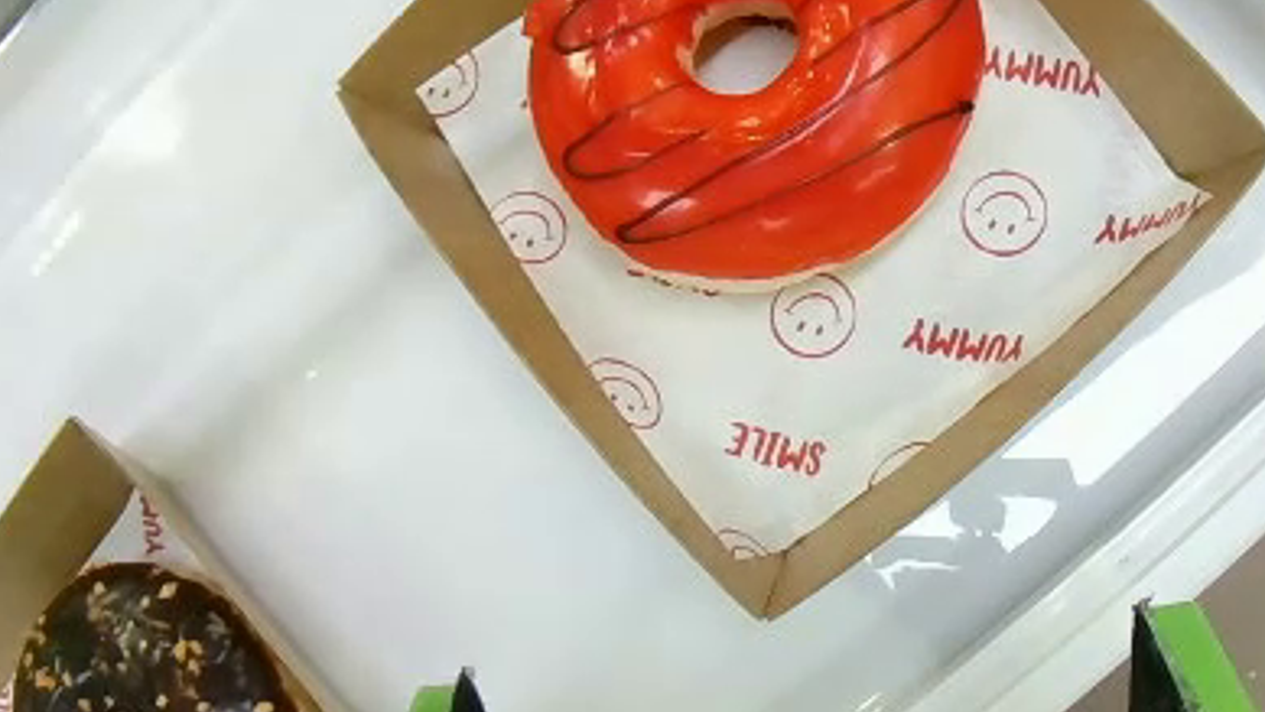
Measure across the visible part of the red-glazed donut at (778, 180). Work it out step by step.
Actual span ≈ 8.8 cm
Opposite edges: (535, 113), (976, 2)
Apparent span = √((976 − 535)² + (113 − 2)²) = 455 px
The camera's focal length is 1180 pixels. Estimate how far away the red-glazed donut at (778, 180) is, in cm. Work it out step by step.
Distance = focal length × actual span ÷ apparent span = 1180 × 8.8 ÷ 455 = 22.8 cm
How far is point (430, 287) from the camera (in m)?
0.258
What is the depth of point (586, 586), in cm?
24.3
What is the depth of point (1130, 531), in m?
0.209
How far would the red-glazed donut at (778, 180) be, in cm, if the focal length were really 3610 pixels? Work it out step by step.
Distance = focal length × actual span ÷ apparent span = 3610 × 8.8 ÷ 455 = 69.8 cm
